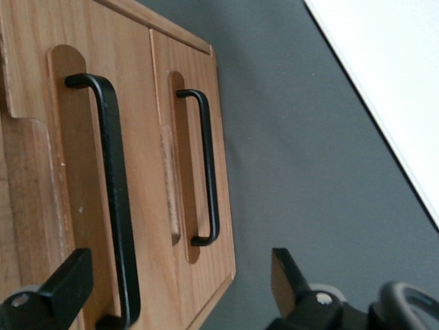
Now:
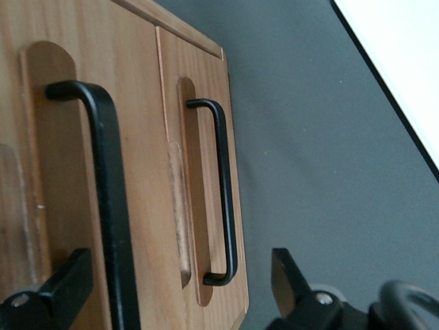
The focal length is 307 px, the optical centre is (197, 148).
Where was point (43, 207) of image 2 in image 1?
[64, 164]
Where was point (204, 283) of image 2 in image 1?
[192, 244]
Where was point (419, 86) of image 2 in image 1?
[379, 78]
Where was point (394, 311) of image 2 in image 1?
on the gripper
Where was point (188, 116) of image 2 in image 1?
[178, 104]
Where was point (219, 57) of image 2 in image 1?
[208, 53]
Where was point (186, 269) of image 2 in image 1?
[176, 232]
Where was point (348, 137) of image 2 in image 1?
[320, 123]
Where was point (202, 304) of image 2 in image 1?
[190, 261]
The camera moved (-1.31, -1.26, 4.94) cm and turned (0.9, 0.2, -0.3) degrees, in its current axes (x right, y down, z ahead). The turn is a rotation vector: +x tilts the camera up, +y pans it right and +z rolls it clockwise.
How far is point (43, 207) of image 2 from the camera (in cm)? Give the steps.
In image 1: (64, 164)
Lens distortion: small
With the camera's turn undone = (64, 164) rotated by (-0.9, -0.2, 0.3) degrees = (63, 168)
Shift in y = 168 - 207 = -39 px
Pixels from centre = 168 - 148 = 20 px
Depth = (focal length * move down - pixels from centre * move ahead) / shift = (307 * (-1.26) - 20 * 4.94) / (-39) = (-386.82 - 98.8) / (-39) = -485.62 / (-39) = 12.5 cm
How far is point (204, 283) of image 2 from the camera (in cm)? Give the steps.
In image 1: (192, 244)
Lens distortion: small
With the camera's turn undone = (192, 244) rotated by (-0.9, -0.2, 0.3) degrees = (190, 249)
Shift in y = 249 - 283 = -34 px
Pixels from centre = 249 - 148 = 101 px
Depth = (focal length * move down - pixels from centre * move ahead) / shift = (307 * (-1.26) - 101 * 4.94) / (-34) = (-386.82 - 498.94) / (-34) = -885.76 / (-34) = 26.1 cm
